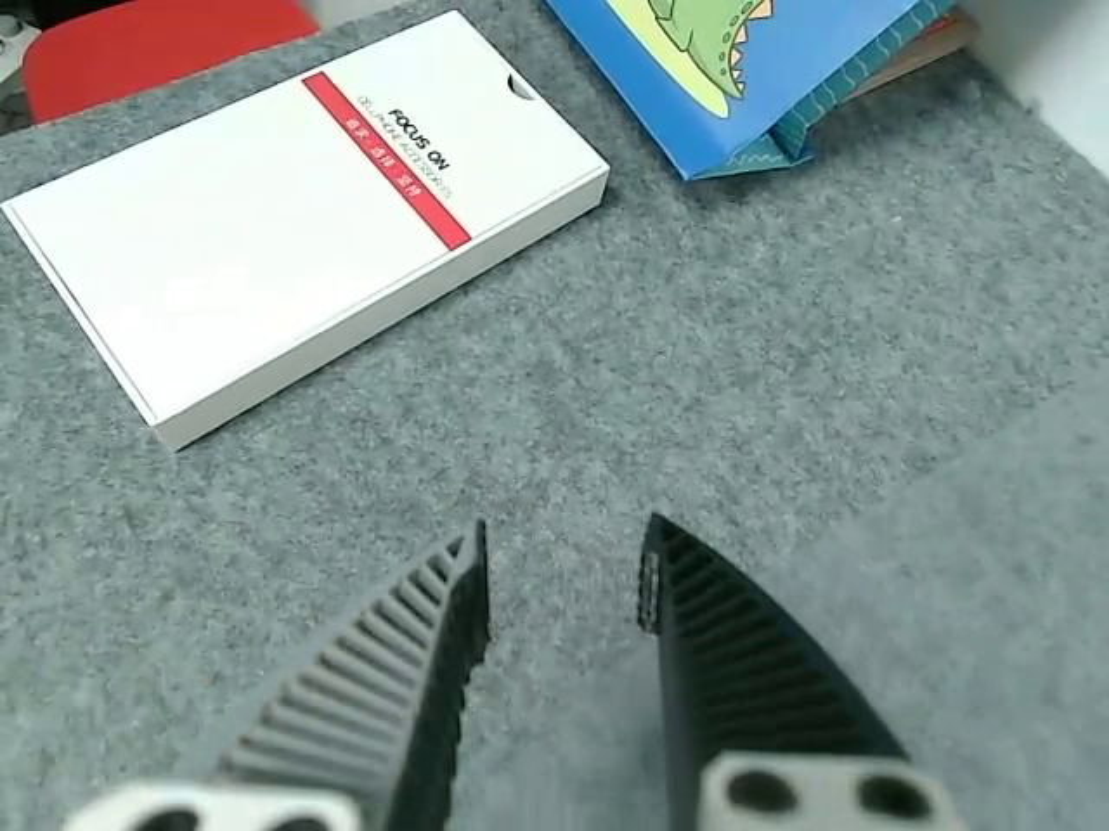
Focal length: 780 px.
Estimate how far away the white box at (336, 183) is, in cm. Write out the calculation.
Real span ≈ 17.7 cm
Endpoints: (84, 330), (520, 76)
Span in the image = √((520 − 84)² + (330 − 76)²) = 505 px
Depth = focal length × real span ÷ span in the image = 780 × 17.7 ÷ 505 = 27.3 cm
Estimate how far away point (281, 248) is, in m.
0.256
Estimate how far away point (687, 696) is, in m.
0.090
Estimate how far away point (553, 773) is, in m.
0.223
